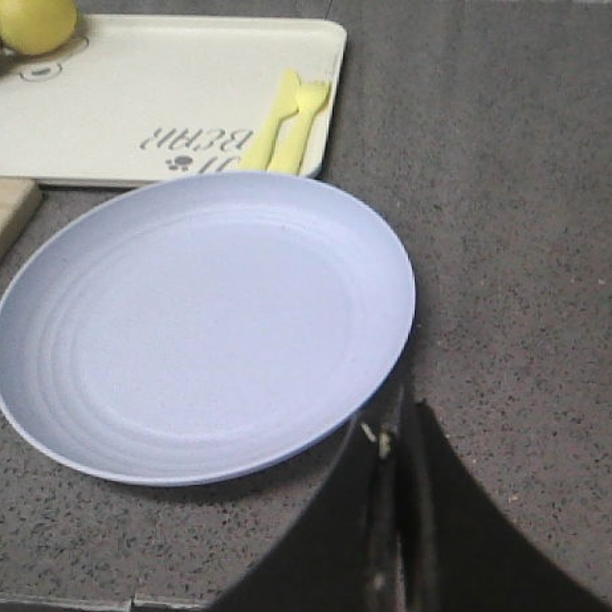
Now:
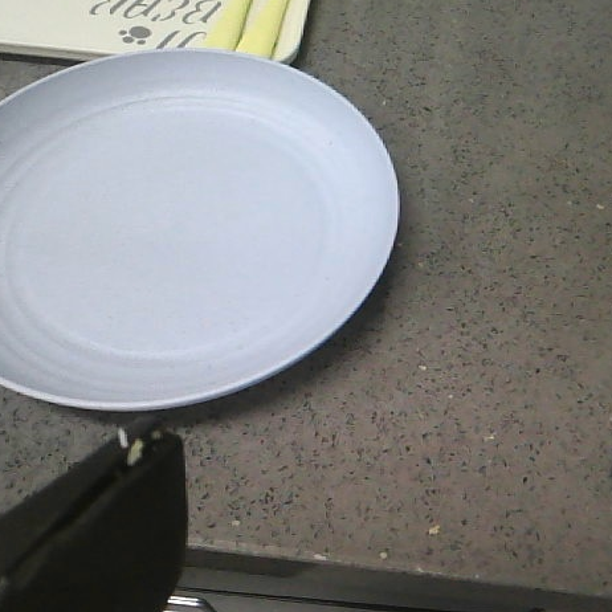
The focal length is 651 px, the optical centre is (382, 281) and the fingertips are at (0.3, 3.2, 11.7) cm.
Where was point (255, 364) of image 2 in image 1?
[292, 439]
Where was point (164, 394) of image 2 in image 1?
[213, 469]
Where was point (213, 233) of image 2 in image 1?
[252, 327]
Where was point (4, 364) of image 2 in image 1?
[71, 451]
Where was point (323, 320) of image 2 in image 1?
[351, 396]
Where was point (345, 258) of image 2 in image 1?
[369, 341]
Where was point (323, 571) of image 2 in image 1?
out of view
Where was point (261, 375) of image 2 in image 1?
[298, 447]
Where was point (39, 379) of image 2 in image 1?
[101, 462]
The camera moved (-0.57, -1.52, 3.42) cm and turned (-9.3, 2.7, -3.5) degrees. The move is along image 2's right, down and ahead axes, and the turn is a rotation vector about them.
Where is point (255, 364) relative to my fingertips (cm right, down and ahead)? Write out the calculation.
Match in image 1: (292, 439)
Lens distortion: small
Without the rotation = (292, 439) rotated by (9.3, -2.7, 3.5) degrees = (257, 325)
Shift in y = 325 - 364 = -39 px
Pixels from centre = 325 - 281 = 44 px
Depth = (focal length × move down - pixels from centre × move ahead) / shift = (651 × (-1.52) - 44 × 3.42) / (-39) = (-989.52 - 150.48) / (-39) = -1140 / (-39) = 29.2 cm
Right of the camera = (x - centre x) × depth / focal length = (255 - 382) × 29.2 / 651 = -5.7 cm
Down from the camera = (y - centre y) × depth / focal length = (364 - 281) × 29.2 / 651 = 3.7 cm
Offset = (right, down, depth) - fingertips = (-5.7, 3.7, 29.2) - (0.3, 3.2, 11.7) = (-6.0, 0.5, 17.5) cm
Between the fingers? no
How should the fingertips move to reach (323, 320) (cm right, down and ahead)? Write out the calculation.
Match in image 1: (351, 396)
Lens distortion: small
Without the rotation = (351, 396) rotated by (9.3, -2.7, 3.5) degrees = (317, 286)
Shift in y = 286 - 320 = -34 px
Pixels from centre = 286 - 281 = 5 px
Depth = (focal length × move down - pixels from centre × move ahead) / shift = (651 × (-1.52) - 5 × 3.42) / (-34) = (-989.52 - 17.1) / (-34) = -1006.62 / (-34) = 29.6 cm
Right of the camera = (x - centre x) × depth / focal length = (323 - 382) × 29.6 / 651 = -2.7 cm
Down from the camera = (y - centre y) × depth / focal length = (320 - 281) × 29.6 / 651 = 1.8 cm
Offset = (right, down, depth) - fingertips = (-2.7, 1.8, 29.6) - (0.3, 3.2, 11.7) = (-3.0, -1.4, 17.9) cm
Between the fingers? no
